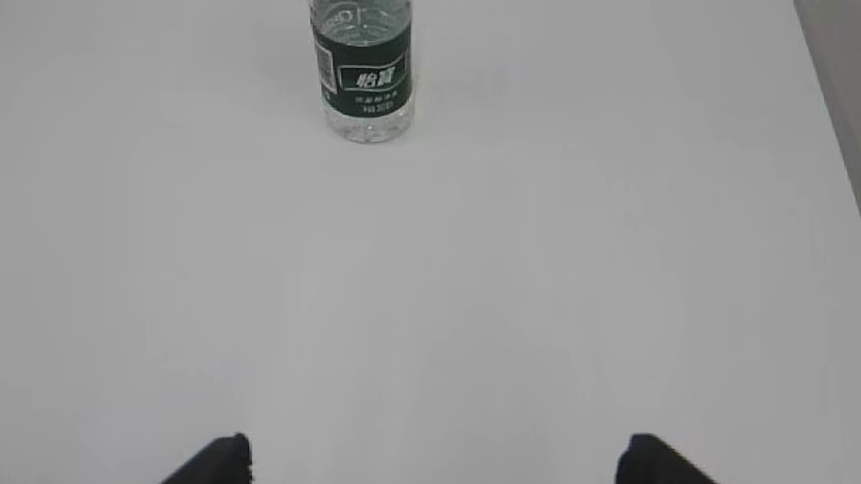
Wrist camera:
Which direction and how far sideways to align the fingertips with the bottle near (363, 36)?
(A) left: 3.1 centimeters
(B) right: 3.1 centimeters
(A)
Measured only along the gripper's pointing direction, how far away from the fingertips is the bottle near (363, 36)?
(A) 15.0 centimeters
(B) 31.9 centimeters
(B)
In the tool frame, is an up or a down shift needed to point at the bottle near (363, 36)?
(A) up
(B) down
(A)
